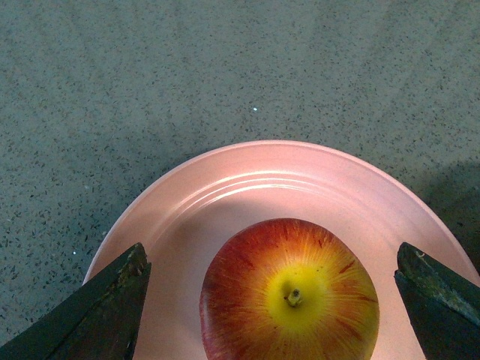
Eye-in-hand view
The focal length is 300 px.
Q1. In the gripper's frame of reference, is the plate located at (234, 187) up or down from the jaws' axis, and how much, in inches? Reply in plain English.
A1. Go 1in down.

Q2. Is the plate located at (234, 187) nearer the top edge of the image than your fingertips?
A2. Yes.

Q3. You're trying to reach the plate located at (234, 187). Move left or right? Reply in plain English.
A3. left

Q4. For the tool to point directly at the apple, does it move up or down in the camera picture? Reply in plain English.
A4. In the picture, down.

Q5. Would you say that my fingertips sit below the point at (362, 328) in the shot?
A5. No.

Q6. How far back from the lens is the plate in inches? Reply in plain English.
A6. About 7in.

